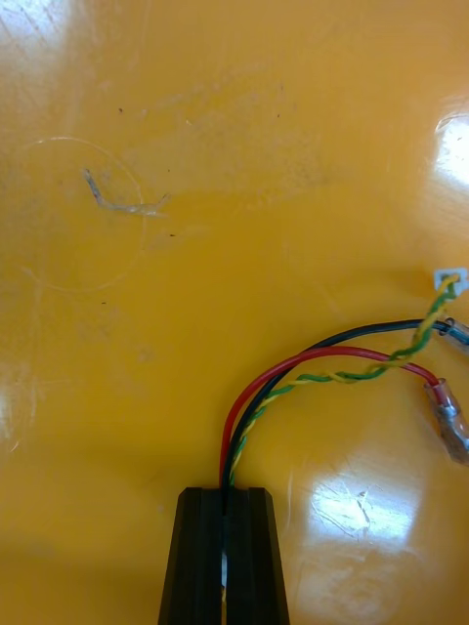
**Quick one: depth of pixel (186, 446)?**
About 9.4 centimetres

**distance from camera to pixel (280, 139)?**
About 7.6 centimetres

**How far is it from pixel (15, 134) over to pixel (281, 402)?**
About 8.0 centimetres

